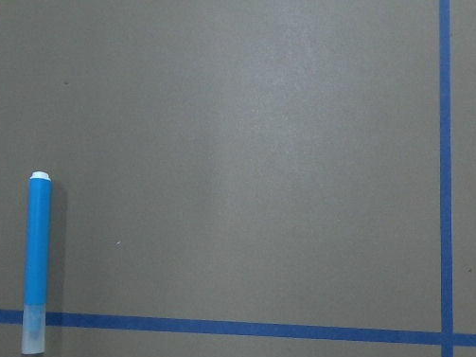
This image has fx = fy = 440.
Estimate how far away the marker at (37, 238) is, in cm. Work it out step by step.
True size ~ 13.3 cm
Opposite edges: (32, 354), (41, 171)
Size in pixels = sqrt((41 - 32)**2 + (354 - 171)**2) = 183 px
Distance from the camera = focal length * true size / size in pixels = 440 * 13.3 / 183 = 32.0 cm
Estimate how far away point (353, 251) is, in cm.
35.6
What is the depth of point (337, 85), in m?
0.38
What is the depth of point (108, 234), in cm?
33.7
